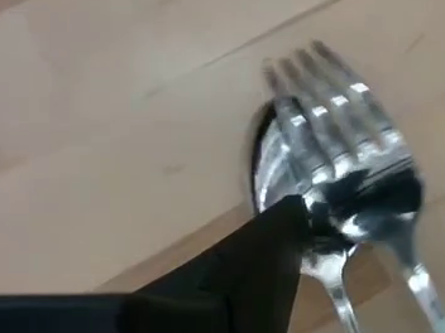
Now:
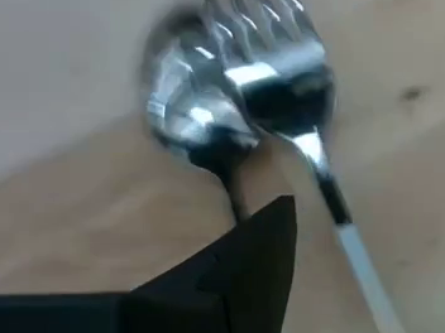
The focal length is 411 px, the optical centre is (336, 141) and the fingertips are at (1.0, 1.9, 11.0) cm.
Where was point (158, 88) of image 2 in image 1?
[261, 170]
